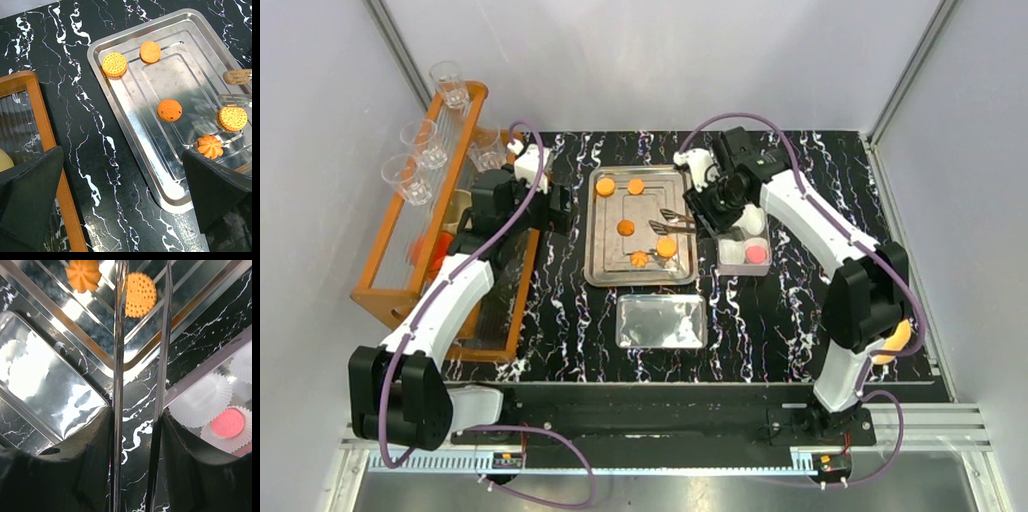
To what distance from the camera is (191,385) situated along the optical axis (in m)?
0.226

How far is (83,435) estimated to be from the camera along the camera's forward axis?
0.094m

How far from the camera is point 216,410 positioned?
0.823ft

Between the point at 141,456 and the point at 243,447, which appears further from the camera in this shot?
the point at 141,456

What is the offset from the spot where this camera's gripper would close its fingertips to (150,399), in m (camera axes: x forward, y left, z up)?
(0.147, -0.028, 0.002)

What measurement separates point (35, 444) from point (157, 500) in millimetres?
233

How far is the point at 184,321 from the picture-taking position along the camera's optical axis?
0.802 ft

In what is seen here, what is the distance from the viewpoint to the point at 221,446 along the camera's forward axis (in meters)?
0.274

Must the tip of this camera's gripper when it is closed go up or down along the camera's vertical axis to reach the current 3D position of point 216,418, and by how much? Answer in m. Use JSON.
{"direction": "down", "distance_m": 0.025}

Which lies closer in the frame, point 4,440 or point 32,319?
point 32,319

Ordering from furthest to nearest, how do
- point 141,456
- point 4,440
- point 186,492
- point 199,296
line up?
point 4,440
point 141,456
point 199,296
point 186,492

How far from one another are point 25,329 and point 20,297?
0.134 feet

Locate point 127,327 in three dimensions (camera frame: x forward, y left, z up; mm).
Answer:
(268, -3, 76)

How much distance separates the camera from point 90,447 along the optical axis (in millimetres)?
80

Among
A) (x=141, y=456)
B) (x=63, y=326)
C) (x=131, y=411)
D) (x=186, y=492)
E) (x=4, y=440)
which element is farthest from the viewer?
(x=4, y=440)

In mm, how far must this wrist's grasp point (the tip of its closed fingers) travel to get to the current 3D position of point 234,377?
155

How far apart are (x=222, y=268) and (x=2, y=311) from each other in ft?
0.937

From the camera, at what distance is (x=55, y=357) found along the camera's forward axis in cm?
29.6

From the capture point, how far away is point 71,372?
0.299 metres

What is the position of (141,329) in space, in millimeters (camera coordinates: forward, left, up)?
(265, -21, 73)

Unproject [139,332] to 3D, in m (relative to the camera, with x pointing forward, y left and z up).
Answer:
(0.267, -0.018, 0.069)

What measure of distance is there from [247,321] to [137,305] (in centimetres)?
13.6

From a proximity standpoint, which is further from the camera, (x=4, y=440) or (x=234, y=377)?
(x=4, y=440)

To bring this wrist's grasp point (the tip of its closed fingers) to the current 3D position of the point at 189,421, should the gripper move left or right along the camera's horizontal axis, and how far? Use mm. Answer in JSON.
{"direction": "right", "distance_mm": 75}

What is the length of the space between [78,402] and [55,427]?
6.3cm

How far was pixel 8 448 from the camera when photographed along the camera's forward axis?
37.1 cm

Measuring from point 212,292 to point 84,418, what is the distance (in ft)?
0.804
